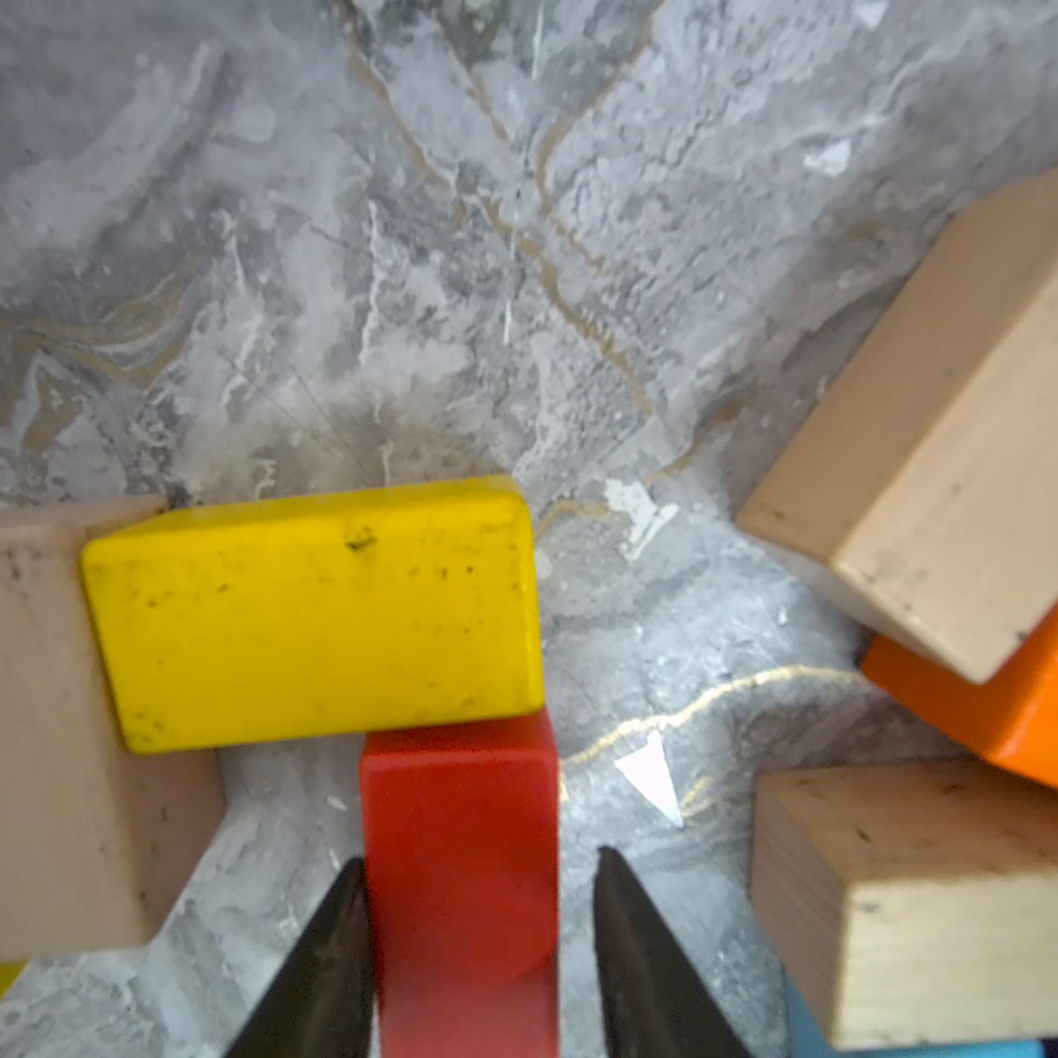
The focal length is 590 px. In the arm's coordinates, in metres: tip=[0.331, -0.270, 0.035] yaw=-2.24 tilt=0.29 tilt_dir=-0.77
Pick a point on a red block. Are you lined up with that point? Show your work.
Red block: at (460, 823)
Where the gripper would land: (484, 876)
Error right in the picture ~ -0.003 m
Error up in the picture ~ 0.017 m
Picture right, in the arm's axes = (cos(yaw), sin(yaw)) = (cos(-2.24), sin(-2.24)) = (-0.620, -0.784)
Picture up, in the arm's axes = (-sin(yaw), cos(yaw)) = (0.784, -0.620)
Move = error right * picture right + error up * picture up = -0.003 * (-0.620, -0.784) + 0.017 * (0.784, -0.620) = (0.015, -0.008) m
Goal = tip + move = (0.331, -0.270) + (0.015, -0.008) = (0.346, -0.278) m
Distance to move = sqrt(0.015**2 + (-0.008)**2) = 0.017 m
Lined up (within 0.02 m)? 0.017 < 0.02, so yes
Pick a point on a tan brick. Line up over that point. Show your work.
Tan brick: at (11, 731)
Where the gripper would land: (484, 876)
Error right in the picture ~ -0.061 m
Error up in the picture ~ 0.031 m
Picture right, in the arm's axes = (cos(yaw), sin(yaw)) = (cos(-2.24), sin(-2.24)) = (-0.620, -0.784)
Picture up, in the arm's axes = (-sin(yaw), cos(yaw)) = (0.784, -0.620)
Move = error right * picture right + error up * picture up = -0.061 * (-0.620, -0.784) + 0.031 * (0.784, -0.620) = (0.062, 0.029) m
Goal = tip + move = (0.331, -0.270) + (0.062, 0.029) = (0.393, -0.241) m
Distance to move = sqrt(0.062**2 + 0.029**2) = 0.068 m
Already lined up (within 0.02 m)? 0.068 >= 0.02, so no
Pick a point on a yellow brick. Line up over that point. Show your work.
Yellow brick: at (312, 614)
Where the gripper would land: (484, 876)
Error right in the picture ~ -0.022 m
Error up in the picture ~ 0.044 m
Picture right, in the arm's axes = (cos(yaw), sin(yaw)) = (cos(-2.24), sin(-2.24)) = (-0.620, -0.784)
Picture up, in the arm's axes = (-sin(yaw), cos(yaw)) = (0.784, -0.620)
Move = error right * picture right + error up * picture up = -0.022 * (-0.620, -0.784) + 0.044 * (0.784, -0.620) = (0.048, -0.010) m
Goal = tip + move = (0.331, -0.270) + (0.048, -0.010) = (0.379, -0.280) m
Distance to move = sqrt(0.048**2 + (-0.010)**2) = 0.049 m
Already lined up (within 0.02 m)? 0.049 >= 0.02, so no
